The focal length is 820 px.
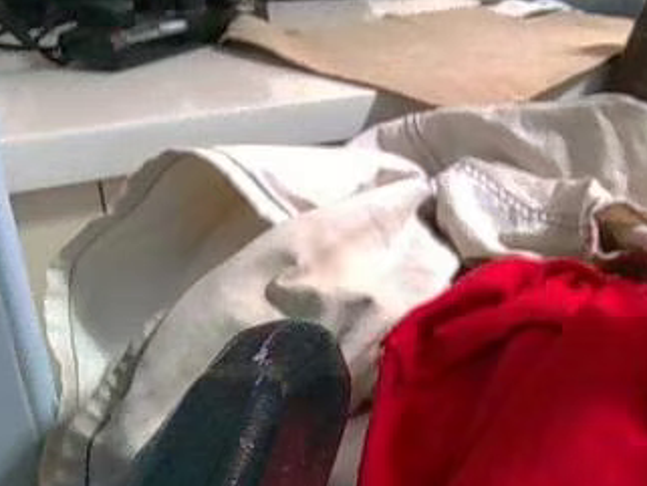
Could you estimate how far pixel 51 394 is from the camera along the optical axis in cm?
34.4

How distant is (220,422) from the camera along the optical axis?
7.3 cm

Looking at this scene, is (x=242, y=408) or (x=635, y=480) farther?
(x=635, y=480)

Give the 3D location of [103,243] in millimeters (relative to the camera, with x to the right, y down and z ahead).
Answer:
(-93, 0, 367)

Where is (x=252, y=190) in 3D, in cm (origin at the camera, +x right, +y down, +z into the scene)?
(-2.8, -2.1, 34.3)

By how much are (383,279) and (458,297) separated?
54mm

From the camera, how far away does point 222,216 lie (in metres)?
0.365

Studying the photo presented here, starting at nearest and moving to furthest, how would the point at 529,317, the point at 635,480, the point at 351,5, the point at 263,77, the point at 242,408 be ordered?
the point at 242,408
the point at 635,480
the point at 529,317
the point at 263,77
the point at 351,5

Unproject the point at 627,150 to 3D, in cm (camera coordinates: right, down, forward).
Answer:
(17.8, -5.5, 46.1)

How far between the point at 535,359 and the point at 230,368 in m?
0.195

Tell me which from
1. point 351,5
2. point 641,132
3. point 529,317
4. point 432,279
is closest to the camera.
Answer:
point 529,317

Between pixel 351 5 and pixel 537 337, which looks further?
pixel 351 5

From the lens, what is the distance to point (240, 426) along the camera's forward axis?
0.238 ft

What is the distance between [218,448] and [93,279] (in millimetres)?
311

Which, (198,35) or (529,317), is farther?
(198,35)

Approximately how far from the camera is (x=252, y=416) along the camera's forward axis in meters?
0.074

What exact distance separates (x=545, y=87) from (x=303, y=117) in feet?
0.698

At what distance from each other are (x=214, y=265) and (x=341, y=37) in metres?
0.503

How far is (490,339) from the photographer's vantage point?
27.2cm

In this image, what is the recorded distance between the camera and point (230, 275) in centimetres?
32.4

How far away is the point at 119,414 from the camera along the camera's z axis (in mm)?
329

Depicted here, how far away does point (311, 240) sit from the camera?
1.095ft

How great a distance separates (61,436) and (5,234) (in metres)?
0.086
